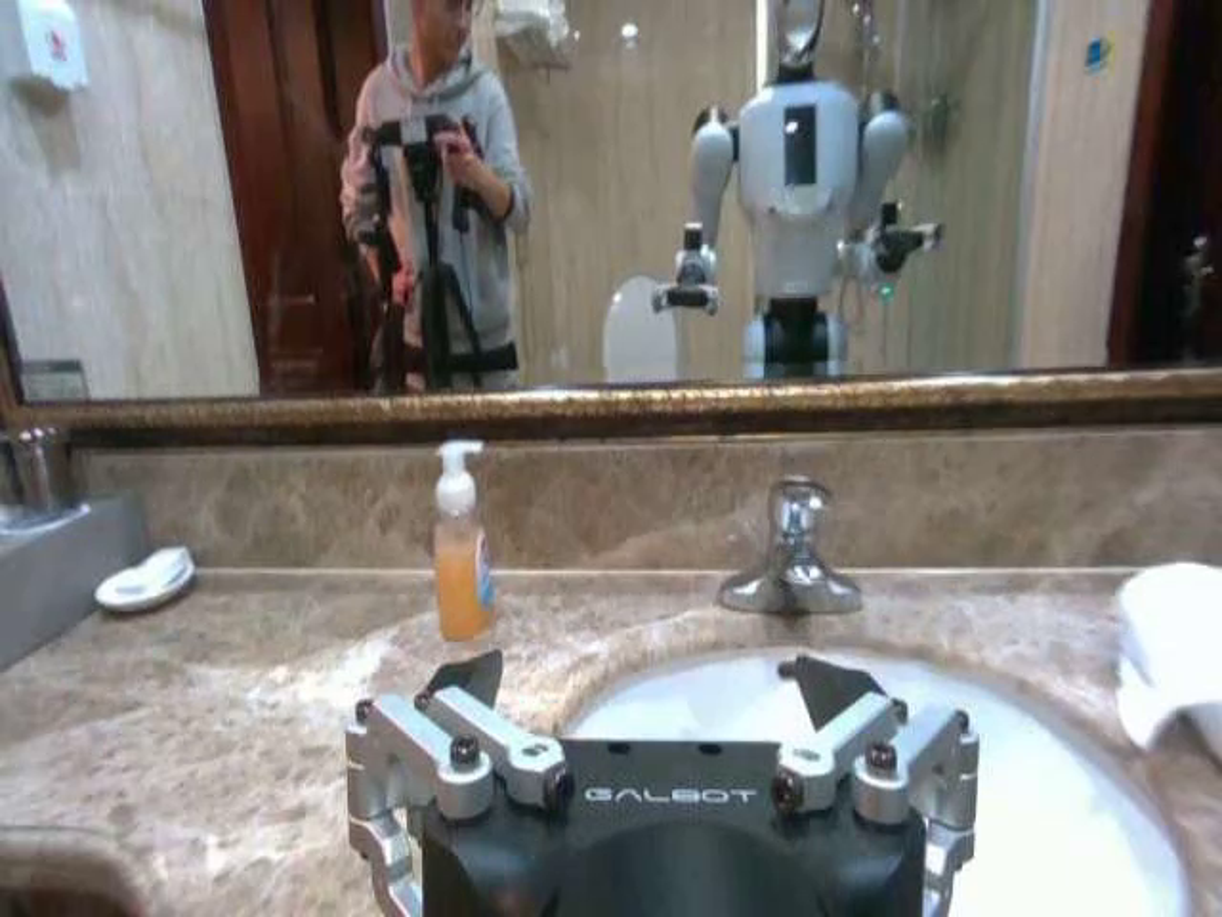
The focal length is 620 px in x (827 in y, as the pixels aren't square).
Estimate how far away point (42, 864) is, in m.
0.40
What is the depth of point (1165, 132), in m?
1.35
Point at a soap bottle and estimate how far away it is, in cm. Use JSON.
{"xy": [461, 549], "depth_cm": 56.9}
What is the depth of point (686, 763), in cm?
12.9
